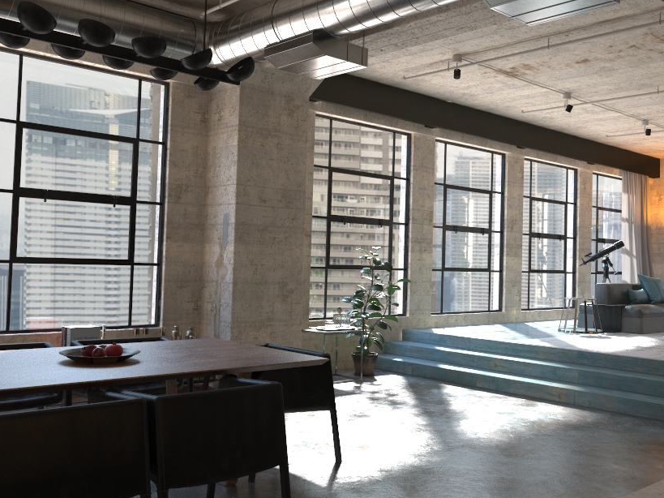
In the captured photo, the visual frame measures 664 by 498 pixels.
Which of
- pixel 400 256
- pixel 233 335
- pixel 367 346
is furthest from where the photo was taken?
pixel 400 256

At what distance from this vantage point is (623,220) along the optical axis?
45.0 feet

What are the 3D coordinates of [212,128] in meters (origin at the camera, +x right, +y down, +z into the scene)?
(-1.28, -1.29, 7.68)

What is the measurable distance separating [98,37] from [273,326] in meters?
4.29

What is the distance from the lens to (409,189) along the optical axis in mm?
9917

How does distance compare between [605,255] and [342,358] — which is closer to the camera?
[342,358]

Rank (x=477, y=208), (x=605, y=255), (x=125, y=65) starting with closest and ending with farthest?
(x=125, y=65) < (x=477, y=208) < (x=605, y=255)

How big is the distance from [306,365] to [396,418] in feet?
7.38

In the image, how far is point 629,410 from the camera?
21.8 ft

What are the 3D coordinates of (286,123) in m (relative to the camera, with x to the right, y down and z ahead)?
(-0.49, -1.35, 7.71)

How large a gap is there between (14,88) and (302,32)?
268 cm

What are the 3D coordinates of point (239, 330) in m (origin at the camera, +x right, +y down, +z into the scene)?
(-0.93, 0.82, 7.34)

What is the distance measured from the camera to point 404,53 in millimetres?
7866

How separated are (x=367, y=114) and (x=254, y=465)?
6455 mm

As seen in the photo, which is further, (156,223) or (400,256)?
(400,256)

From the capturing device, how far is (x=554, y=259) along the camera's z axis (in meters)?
12.4

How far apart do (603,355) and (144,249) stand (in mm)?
4920

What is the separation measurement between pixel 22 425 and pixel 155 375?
0.89 metres

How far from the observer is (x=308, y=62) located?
615 centimetres

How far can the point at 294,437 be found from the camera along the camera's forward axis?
5.53 meters

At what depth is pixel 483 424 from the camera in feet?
20.1

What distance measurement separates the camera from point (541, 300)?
40.0ft

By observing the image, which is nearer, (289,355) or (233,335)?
(289,355)
